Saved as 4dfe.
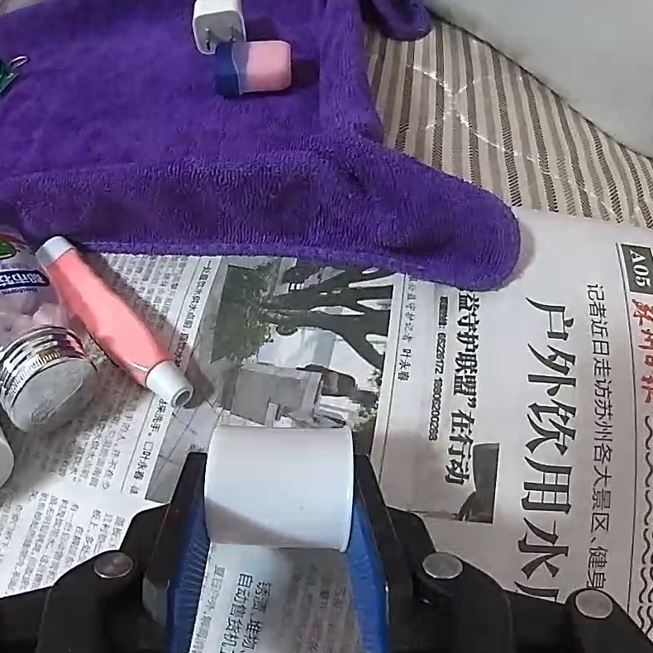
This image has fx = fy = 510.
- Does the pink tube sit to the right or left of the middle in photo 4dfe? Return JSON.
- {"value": "left"}
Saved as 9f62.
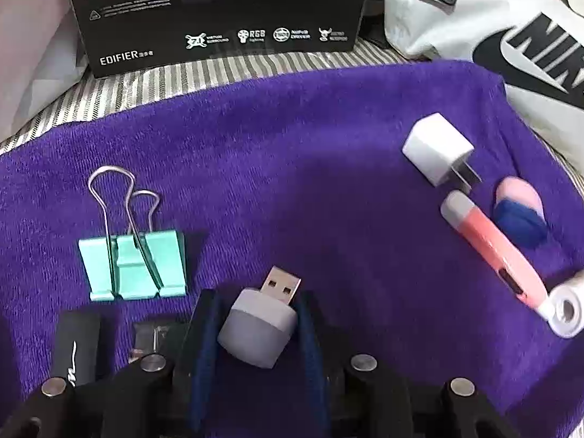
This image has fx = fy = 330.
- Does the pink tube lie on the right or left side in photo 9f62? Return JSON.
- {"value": "right"}
